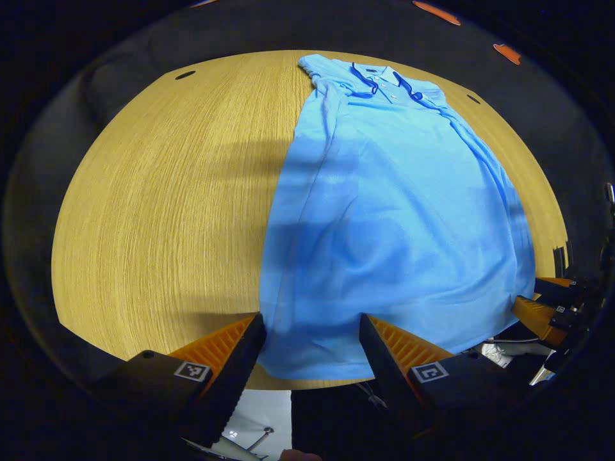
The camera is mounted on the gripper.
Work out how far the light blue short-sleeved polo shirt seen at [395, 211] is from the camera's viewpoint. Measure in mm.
173 mm
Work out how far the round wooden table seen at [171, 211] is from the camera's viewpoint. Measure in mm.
165 mm
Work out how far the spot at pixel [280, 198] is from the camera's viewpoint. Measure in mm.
173 mm
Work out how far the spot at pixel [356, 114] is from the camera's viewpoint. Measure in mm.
219 mm
